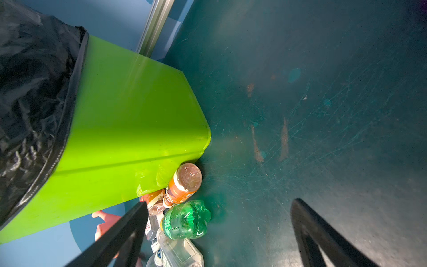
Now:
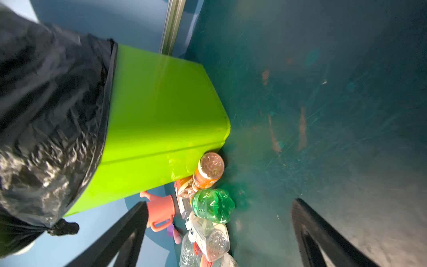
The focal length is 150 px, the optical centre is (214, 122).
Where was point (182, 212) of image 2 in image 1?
[148, 232]
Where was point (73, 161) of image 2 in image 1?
[13, 169]
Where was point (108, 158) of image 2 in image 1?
[66, 167]
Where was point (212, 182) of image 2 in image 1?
[189, 195]
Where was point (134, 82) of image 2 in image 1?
[108, 79]
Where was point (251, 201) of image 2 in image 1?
[230, 214]
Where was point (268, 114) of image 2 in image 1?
[252, 125]
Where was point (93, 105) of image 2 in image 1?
[53, 99]
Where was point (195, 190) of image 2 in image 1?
[166, 206]
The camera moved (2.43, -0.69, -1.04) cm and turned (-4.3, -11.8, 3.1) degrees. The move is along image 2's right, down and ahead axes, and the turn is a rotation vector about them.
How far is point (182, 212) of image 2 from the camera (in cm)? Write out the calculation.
Same point in image 1: (148, 232)
Lens distortion: small, but non-square pixels can throw off triangulation
Depth ≈ 47.9 cm
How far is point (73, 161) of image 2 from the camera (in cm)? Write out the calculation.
Same point in image 1: (13, 169)
Lens distortion: small
With the camera's turn undone = (13, 169) rotated by (4.3, 11.8, -3.1) degrees = (86, 157)
Parallax in x = 86 - 73 = 13 px
Pixels from centre = 86 - 214 = -128 px
Depth = (focal length × move right - pixels from centre × move ahead) / parallax = (150 × 2.43 - (-128) × (-1.04)) / 13 = (364.5 - 133.12) / 13 = 231.38 / 13 = 17.8 cm
